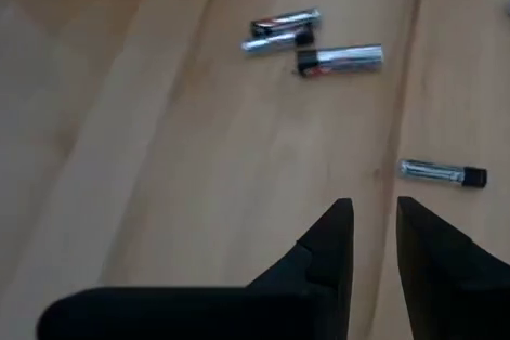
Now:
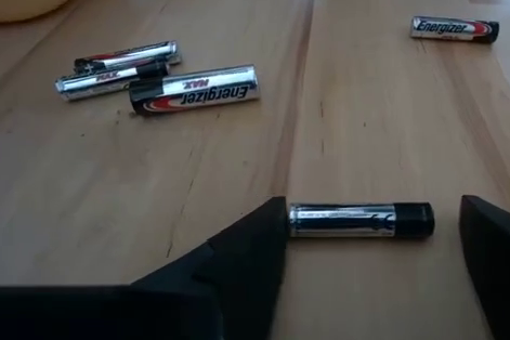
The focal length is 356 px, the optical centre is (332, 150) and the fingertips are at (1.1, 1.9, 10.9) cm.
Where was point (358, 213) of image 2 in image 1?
[441, 171]
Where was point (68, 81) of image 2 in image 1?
[251, 43]
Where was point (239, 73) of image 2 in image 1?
[371, 51]
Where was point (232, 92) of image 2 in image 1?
[364, 67]
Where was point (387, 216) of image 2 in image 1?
[458, 175]
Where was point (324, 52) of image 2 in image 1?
[431, 25]
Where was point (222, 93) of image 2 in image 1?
[358, 67]
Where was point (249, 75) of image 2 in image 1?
[378, 53]
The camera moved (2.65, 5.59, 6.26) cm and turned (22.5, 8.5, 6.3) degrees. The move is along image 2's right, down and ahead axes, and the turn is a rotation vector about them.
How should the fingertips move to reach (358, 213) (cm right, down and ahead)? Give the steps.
Same point in image 1: (441, 171)
Lens distortion: small
Without the rotation = (441, 171) rotated by (-22.5, -8.5, -6.3) degrees = (403, 308)
Shift in y = 308 - 213 = 95 px
Pixels from centre = 308 - 150 = 158 px
Depth = (focal length * move down - pixels from centre * move ahead) / shift = (356 * 5.59 - 158 * 6.26) / 95 = (1990.04 - 989.08) / 95 = 1000.96 / 95 = 10.5 cm
Right of the camera = (x - centre x) * depth / focal length = (358 - 332) * 10.5 / 356 = 0.8 cm
Down from the camera = (y - centre y) * depth / focal length = (213 - 150) * 10.5 / 356 = 1.9 cm
From the fingertips = (right, down, depth) - fingertips = (0.8, 1.9, 10.5) - (1.1, 1.9, 10.9) = (-0.3, 0.0, -0.4) cm
If I closed now, would that point be between the fingertips? yes
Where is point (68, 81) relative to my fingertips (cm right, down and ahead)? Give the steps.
Same point in image 1: (251, 43)
Lens distortion: small
Without the rotation = (251, 43) rotated by (-22.5, -8.5, -6.3) degrees = (193, 197)
Shift in x = 193 - 68 = 125 px
Pixels from centre = 193 - 332 = -139 px
Depth = (focal length * move right - pixels from centre * move ahead) / shift = (356 * 2.65 - (-139) * 6.26) / 125 = (943.4 - (-870.14)) / 125 = 1813.54 / 125 = 14.5 cm
Right of the camera = (x - centre x) * depth / focal length = (68 - 332) * 14.5 / 356 = -10.8 cm
Down from the camera = (y - centre y) * depth / focal length = (81 - 150) * 14.5 / 356 = -2.8 cm
From the fingertips = (right, down, depth) - fingertips = (-10.8, -2.8, 14.5) - (1.1, 1.9, 10.9) = (-11.9, -4.7, 3.6) cm
If I closed now, would that point be between the fingertips? no
